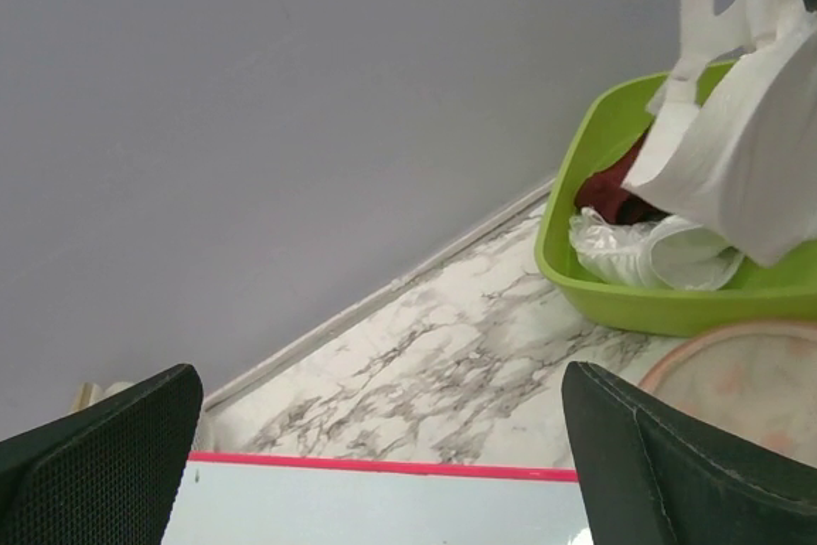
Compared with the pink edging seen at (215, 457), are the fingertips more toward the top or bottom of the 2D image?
The fingertips are nearer the top of the 2D image than the pink edging seen at (215, 457).
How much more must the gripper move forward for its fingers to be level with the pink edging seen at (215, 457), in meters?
0.092 m ahead.
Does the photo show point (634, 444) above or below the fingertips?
Point (634, 444) appears below the fingertips in the photo.
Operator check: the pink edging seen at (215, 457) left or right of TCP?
Left, no doubt.
